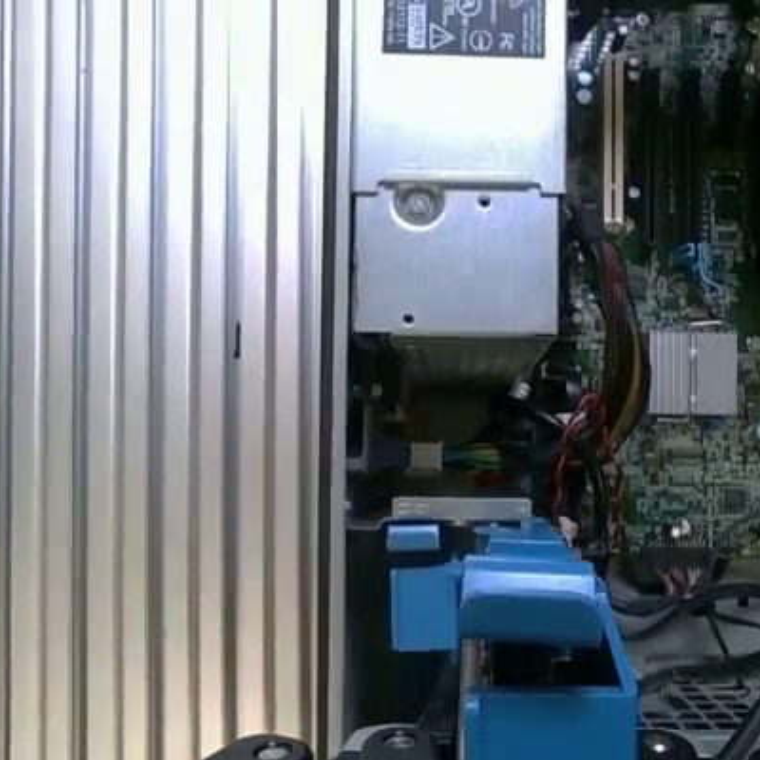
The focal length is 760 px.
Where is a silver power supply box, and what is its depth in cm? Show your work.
Position in the image: (456, 179)
Edge pixels: (352, 190), (563, 190)
Size in pixels = 563 - 352 = 211 px
Real size ≈ 6.5 cm
Depth = focal length · real size / size in pixels = 760 · 6.5 / 211 = 23.4 cm
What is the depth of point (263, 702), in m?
0.40
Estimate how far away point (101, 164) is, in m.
0.40
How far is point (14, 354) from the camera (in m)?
0.39
